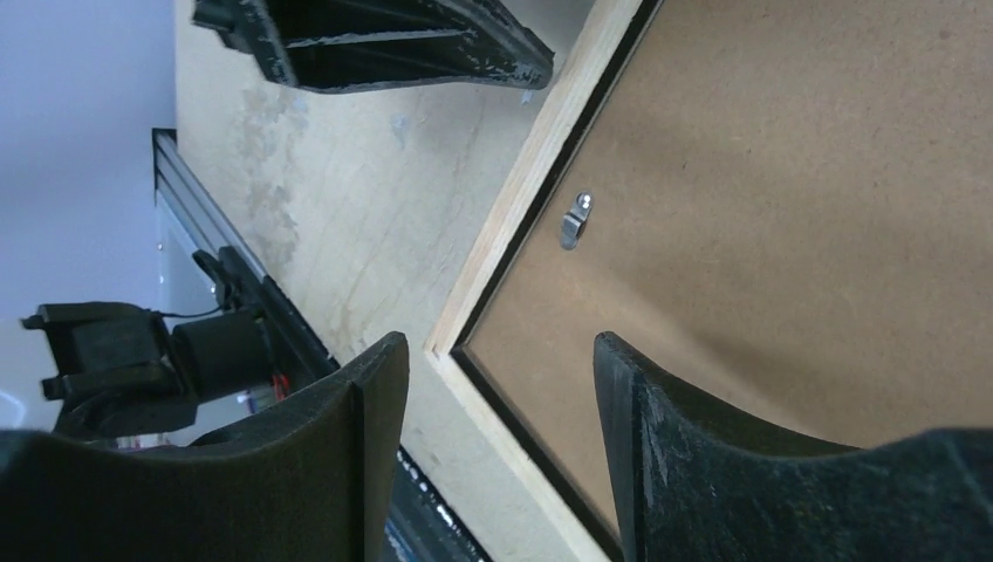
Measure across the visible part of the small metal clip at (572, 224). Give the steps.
True span ≈ 2.2 cm
Edge pixels: (563, 248), (586, 192)
Apparent span = √((586 − 563)² + (248 − 192)²) = 61 px
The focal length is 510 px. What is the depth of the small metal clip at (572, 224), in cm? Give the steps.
Distance from the camera = focal length × true span / apparent span = 510 × 2.2 / 61 = 18.4 cm
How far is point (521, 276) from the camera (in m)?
0.209
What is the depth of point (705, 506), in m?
0.067
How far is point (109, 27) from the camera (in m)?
0.449
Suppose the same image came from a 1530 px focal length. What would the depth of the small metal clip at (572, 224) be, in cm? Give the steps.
Distance from the camera = focal length × true span / apparent span = 1530 × 2.2 / 61 = 55.2 cm
